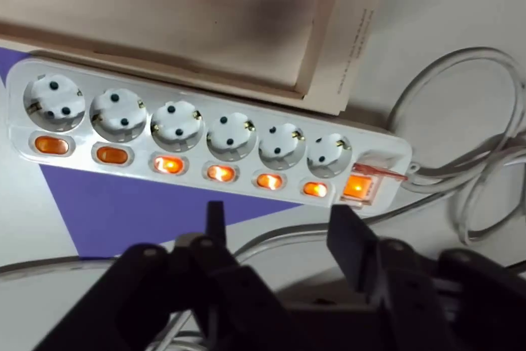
What does the white power strip measure across?
A) 4 cm B) 7 cm
B
Tell me how long the white power strip is, end to end.
A) 44 cm B) 64 cm C) 31 cm
C
